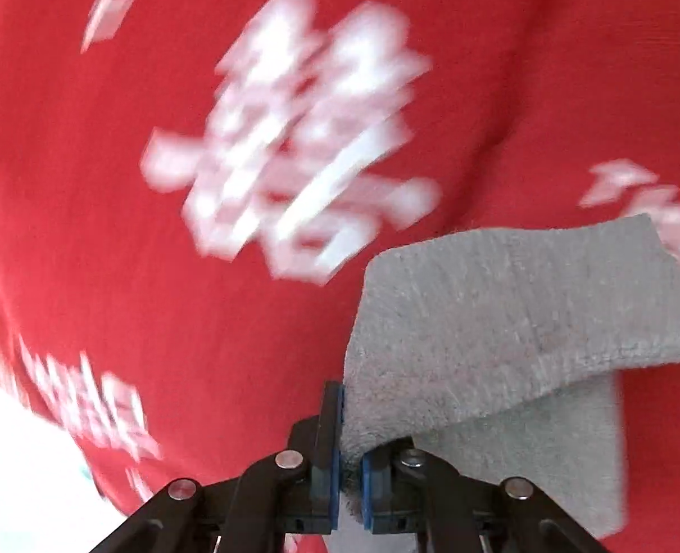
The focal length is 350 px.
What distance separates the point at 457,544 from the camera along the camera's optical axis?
0.149 feet

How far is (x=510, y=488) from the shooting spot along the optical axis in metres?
0.061

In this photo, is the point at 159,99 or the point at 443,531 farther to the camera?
the point at 159,99

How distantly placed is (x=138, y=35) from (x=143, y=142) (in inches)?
3.53

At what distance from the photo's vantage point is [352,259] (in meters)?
0.230

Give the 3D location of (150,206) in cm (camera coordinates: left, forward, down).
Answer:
(14.7, 23.5, -5.6)

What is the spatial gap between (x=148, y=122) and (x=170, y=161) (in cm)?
3.8

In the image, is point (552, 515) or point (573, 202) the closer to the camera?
point (552, 515)

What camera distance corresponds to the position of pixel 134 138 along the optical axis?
0.214 metres

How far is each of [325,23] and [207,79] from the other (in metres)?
0.086

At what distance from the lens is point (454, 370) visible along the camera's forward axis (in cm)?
9.8

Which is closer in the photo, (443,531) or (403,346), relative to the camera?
(443,531)

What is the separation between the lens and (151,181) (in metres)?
0.227

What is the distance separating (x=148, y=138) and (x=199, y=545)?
0.831 feet

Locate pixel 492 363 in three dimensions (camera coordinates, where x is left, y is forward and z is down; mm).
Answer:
(-46, 95, 26)

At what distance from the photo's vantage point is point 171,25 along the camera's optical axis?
0.575ft

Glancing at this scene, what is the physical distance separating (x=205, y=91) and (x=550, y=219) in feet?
0.757

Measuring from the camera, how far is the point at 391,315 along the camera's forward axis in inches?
4.82

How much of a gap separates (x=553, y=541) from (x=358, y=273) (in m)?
0.200

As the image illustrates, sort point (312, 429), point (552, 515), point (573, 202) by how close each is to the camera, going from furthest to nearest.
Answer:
point (573, 202), point (312, 429), point (552, 515)

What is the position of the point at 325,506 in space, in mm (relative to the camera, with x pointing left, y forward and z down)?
(4, 65, 51)

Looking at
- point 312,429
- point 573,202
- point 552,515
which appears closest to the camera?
point 552,515

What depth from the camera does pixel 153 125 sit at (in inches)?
8.22
